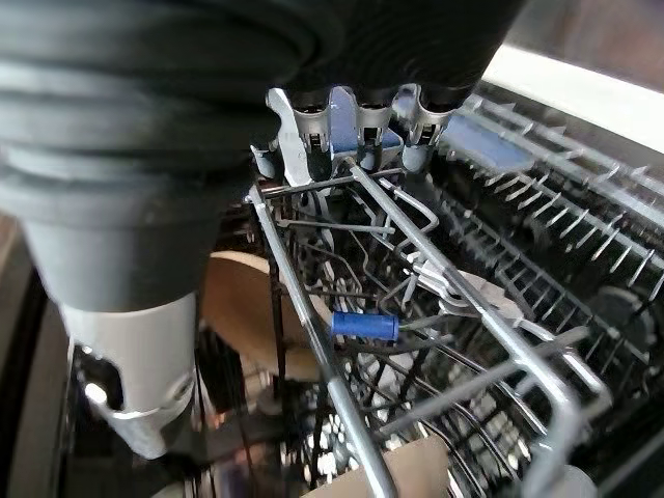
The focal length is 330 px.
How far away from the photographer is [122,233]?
0.197 feet

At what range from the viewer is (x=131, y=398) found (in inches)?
3.53

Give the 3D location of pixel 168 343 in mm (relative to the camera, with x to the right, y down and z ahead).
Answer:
(-38, 20, 84)

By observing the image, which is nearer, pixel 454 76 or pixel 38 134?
pixel 38 134

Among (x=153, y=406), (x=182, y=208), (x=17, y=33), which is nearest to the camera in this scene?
(x=17, y=33)

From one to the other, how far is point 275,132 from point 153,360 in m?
0.065

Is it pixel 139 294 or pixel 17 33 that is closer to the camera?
pixel 17 33

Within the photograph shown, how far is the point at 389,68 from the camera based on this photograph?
0.295ft

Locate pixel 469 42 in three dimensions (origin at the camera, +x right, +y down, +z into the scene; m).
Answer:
(0.039, -0.056, 0.083)

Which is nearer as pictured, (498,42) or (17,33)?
(17,33)

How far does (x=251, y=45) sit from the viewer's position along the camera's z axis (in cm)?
5.0

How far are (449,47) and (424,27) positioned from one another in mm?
10

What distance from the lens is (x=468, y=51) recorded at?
0.085 meters

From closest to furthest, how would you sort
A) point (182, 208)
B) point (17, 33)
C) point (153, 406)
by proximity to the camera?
point (17, 33)
point (182, 208)
point (153, 406)

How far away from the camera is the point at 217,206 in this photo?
6.7 centimetres

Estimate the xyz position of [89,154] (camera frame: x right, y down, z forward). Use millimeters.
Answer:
(-36, -18, 52)

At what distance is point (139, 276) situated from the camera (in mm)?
68

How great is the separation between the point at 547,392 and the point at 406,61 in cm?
11.2

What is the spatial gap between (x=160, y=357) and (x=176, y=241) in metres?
0.037

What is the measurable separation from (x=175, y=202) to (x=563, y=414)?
128mm

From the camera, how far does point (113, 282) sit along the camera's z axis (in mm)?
67

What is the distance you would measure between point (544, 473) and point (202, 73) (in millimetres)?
145

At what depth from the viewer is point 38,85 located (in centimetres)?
4.5
